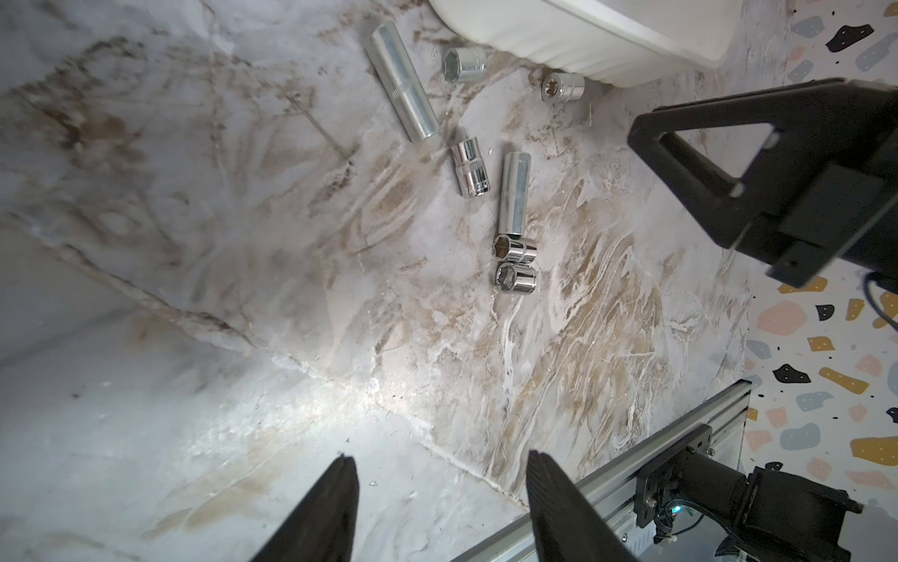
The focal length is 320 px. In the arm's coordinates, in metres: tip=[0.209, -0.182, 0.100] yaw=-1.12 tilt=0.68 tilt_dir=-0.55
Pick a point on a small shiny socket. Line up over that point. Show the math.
Small shiny socket: pixel (516, 277)
Going straight down, the gripper lands at: (350, 377)
Gap right in the image ≈ 0.101 m
Gap up in the image ≈ 0.046 m
Image right, in the arm's axes = (cos(yaw), sin(yaw)) = (cos(-1.12), sin(-1.12)) = (0.436, -0.900)
Image up, in the arm's axes = (-sin(yaw), cos(yaw)) = (0.900, 0.436)
Move = gap right · image right + gap up · image up = 0.101 · (0.436, -0.900) + 0.046 · (0.900, 0.436) = (0.085, -0.071) m
New position = tip + move = (0.209, -0.182) + (0.085, -0.071) = (0.294, -0.253) m
Length of the move = √(0.085² + (-0.071)²) = 0.111 m
Already lined up (within 0.02 m)? 0.111 ≥ 0.02, so no
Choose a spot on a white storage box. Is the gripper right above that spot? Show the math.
White storage box: pixel (625, 43)
Going straight down, the gripper lands at: (350, 377)
Gap right in the image ≈ 0.125 m
Gap up in the image ≈ 0.159 m
Image right, in the arm's axes = (cos(yaw), sin(yaw)) = (cos(-1.12), sin(-1.12)) = (0.436, -0.900)
Image up, in the arm's axes = (-sin(yaw), cos(yaw)) = (0.900, 0.436)
Move = gap right · image right + gap up · image up = 0.125 · (0.436, -0.900) + 0.159 · (0.900, 0.436) = (0.198, -0.043) m
New position = tip + move = (0.209, -0.182) + (0.198, -0.043) = (0.407, -0.225) m
Length of the move = √(0.198² + (-0.043)²) = 0.203 m
Lined up (within 0.02 m)? 0.203 ≥ 0.02, so no
